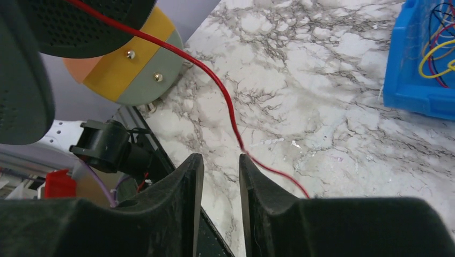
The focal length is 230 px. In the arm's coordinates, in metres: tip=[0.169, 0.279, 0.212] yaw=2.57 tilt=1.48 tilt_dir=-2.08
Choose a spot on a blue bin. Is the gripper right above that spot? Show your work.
Blue bin: at (414, 93)
Going straight down, the gripper lands at: (310, 220)
Error right in the picture: about 0.142 m
Error up in the picture: about 0.095 m
Picture right, in the arm's axes = (cos(yaw), sin(yaw)) = (cos(2.57), sin(2.57)) = (-0.841, 0.541)
Picture up, in the arm's axes = (-sin(yaw), cos(yaw)) = (-0.541, -0.841)
Move = error right * picture right + error up * picture up = 0.142 * (-0.841, 0.541) + 0.095 * (-0.541, -0.841) = (-0.171, -0.003) m
Target = tip + move = (0.169, 0.279) + (-0.171, -0.003) = (-0.002, 0.276) m
Length of the move = sqrt((-0.171)^2 + (-0.003)^2) = 0.171 m
Lined up (within 0.02 m)? 0.171 >= 0.02, so no
